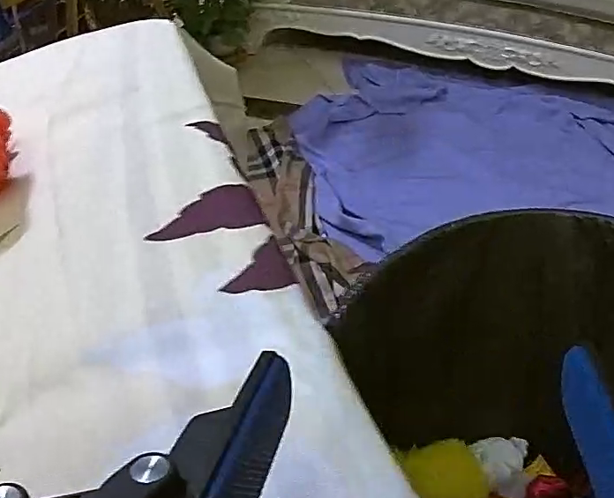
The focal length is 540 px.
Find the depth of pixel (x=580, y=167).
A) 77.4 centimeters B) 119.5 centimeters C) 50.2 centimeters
B)
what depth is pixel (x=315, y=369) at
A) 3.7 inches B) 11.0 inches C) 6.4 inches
C)
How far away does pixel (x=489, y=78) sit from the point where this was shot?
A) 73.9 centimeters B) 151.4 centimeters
B)
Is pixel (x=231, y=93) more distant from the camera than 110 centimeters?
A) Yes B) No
B)
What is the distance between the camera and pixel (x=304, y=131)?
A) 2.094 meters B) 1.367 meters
B)
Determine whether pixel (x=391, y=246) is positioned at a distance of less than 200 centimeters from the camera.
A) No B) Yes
B)
